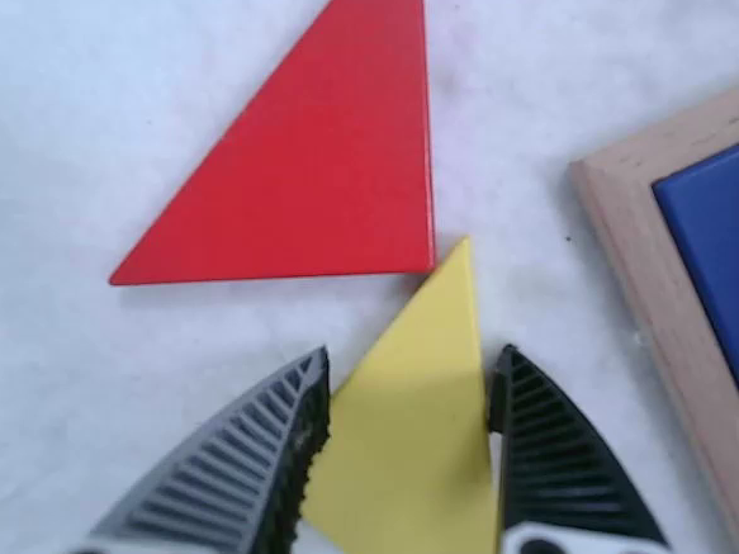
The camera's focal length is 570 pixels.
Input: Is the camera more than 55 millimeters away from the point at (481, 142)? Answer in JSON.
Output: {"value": true}
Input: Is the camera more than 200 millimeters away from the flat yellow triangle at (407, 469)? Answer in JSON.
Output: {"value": false}
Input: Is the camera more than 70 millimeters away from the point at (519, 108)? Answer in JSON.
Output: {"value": true}
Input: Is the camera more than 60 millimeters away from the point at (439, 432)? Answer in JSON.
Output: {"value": true}
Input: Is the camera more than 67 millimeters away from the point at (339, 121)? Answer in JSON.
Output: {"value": true}
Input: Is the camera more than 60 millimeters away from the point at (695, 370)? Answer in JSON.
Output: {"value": true}
